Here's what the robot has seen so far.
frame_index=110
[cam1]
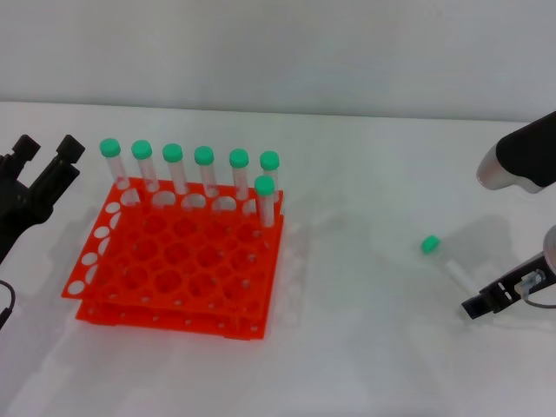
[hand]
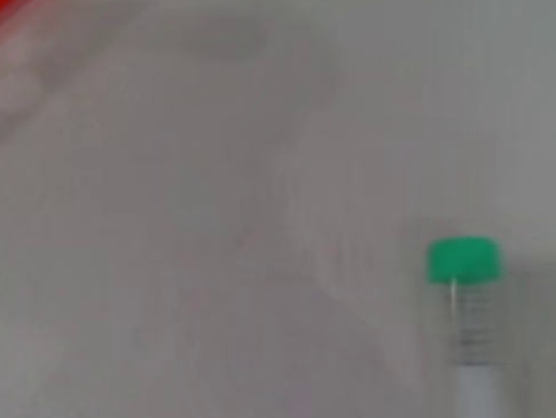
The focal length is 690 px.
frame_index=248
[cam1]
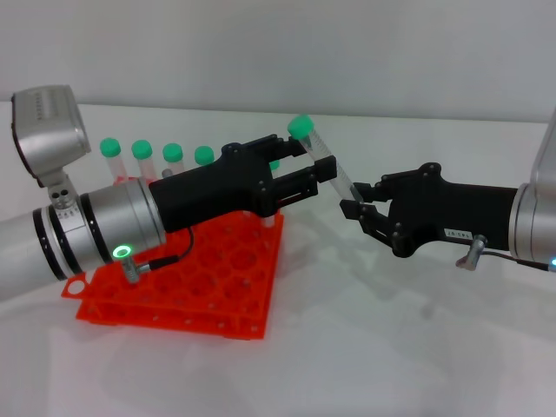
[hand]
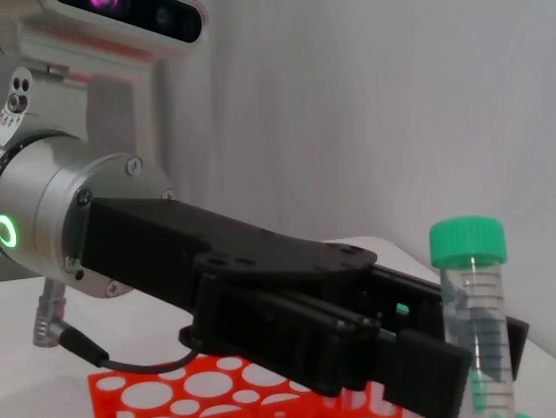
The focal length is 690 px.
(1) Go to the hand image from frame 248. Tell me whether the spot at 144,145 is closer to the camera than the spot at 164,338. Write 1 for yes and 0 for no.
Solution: 0
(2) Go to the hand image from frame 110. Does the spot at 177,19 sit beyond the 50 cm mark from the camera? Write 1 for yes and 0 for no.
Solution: 0
